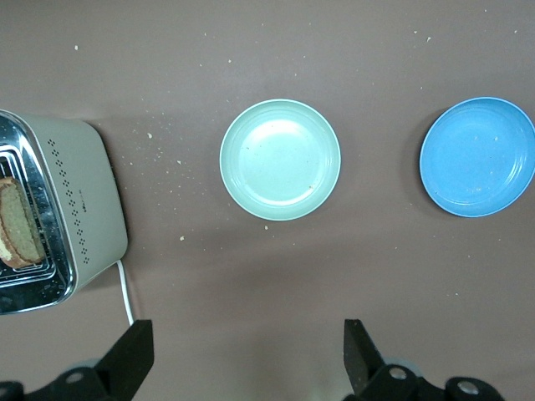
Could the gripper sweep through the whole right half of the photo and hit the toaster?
No.
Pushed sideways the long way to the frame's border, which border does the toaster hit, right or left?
Right.
